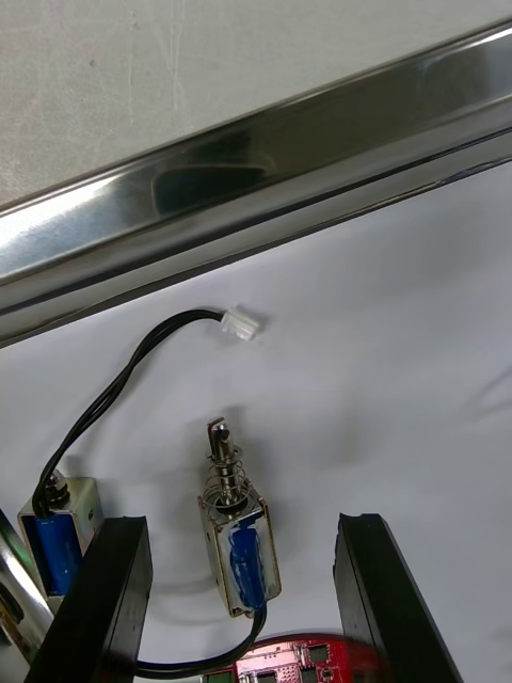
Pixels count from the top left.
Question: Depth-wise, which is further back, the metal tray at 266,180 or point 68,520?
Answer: point 68,520

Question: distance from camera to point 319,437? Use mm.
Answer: around 116 mm

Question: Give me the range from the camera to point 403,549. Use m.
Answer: around 0.129 m

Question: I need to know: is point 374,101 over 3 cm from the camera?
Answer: yep

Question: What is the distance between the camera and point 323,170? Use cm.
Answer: around 7.0 cm

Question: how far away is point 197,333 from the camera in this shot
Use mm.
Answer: around 106 mm

